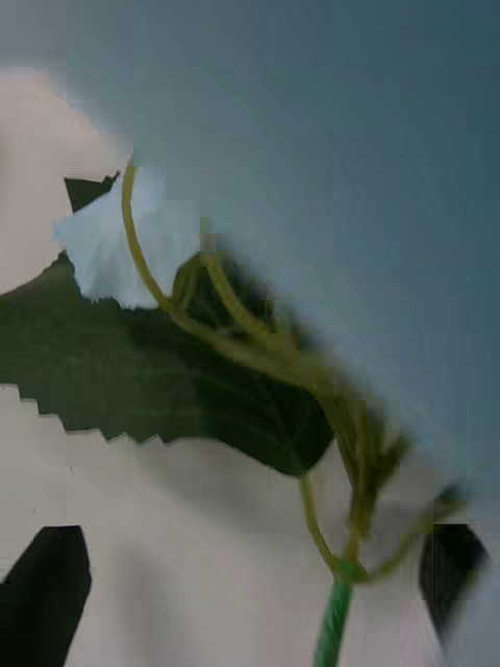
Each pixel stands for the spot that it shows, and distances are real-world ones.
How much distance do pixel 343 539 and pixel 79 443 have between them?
0.083m

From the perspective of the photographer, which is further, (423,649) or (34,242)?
(34,242)

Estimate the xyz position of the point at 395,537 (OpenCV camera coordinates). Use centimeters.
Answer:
(3.9, 5.3, 10.6)

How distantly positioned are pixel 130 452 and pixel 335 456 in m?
0.061

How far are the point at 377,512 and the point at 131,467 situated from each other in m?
0.071

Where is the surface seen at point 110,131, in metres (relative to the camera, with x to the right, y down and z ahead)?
(-0.042, -0.064, 0.129)

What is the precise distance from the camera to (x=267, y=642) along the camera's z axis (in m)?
0.113

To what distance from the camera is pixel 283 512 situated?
0.371 ft

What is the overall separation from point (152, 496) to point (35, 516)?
0.137 feet

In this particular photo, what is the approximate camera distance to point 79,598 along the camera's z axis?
93 mm

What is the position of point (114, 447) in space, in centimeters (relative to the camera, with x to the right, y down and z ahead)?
(-4.0, 3.5, 12.5)

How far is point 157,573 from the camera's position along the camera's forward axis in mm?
120

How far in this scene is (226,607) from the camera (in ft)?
0.379

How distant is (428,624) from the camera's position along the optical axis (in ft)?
0.341

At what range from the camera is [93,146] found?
0.427 ft

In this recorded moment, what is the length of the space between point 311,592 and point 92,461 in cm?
7.4

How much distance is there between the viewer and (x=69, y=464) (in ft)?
0.420

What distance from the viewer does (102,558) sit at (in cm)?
12.4

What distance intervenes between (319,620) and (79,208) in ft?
0.458
